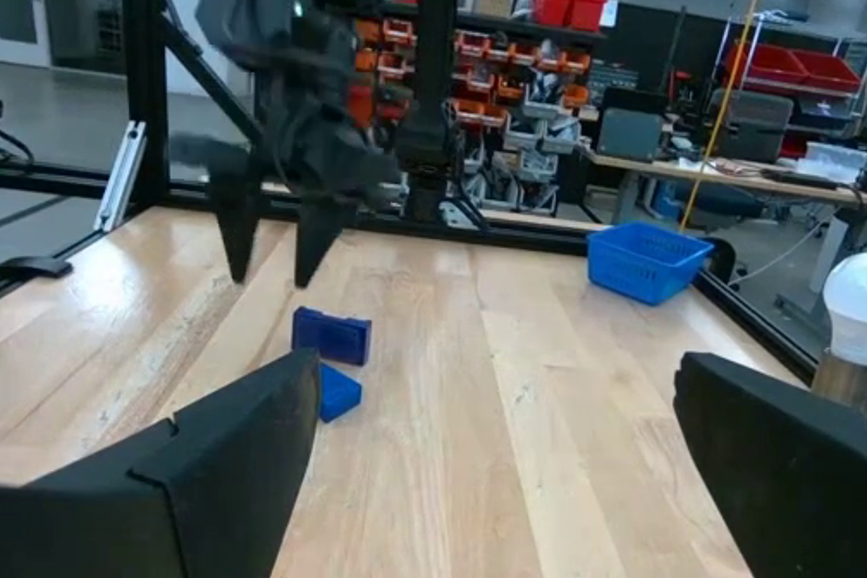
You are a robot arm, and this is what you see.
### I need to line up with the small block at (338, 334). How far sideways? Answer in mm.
Left by 92 mm.

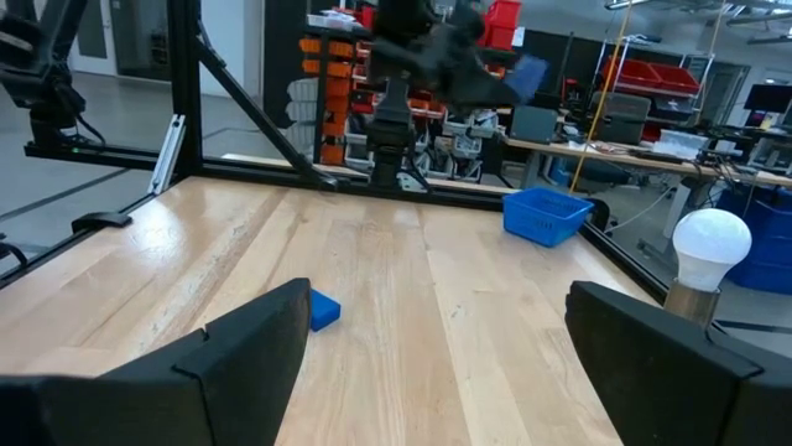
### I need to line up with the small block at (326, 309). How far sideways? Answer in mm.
Left by 80 mm.

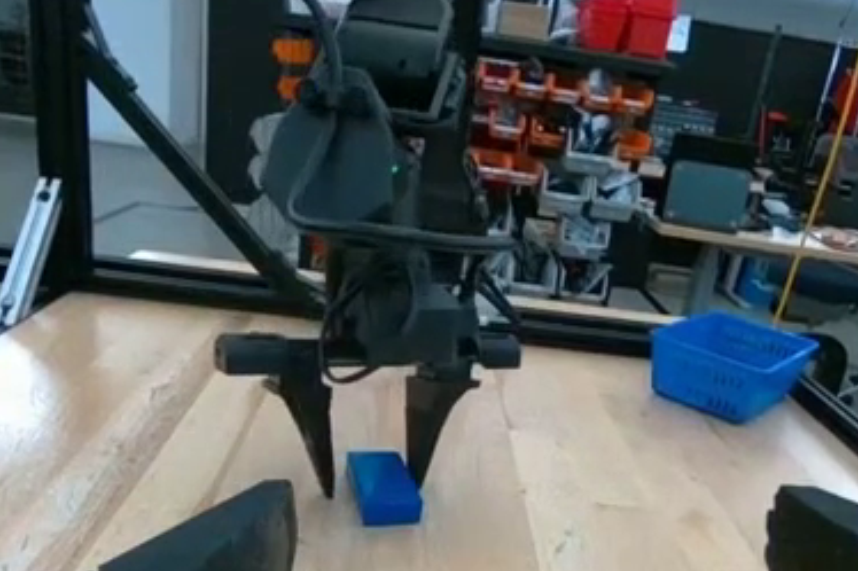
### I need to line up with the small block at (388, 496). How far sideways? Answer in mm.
Left by 50 mm.

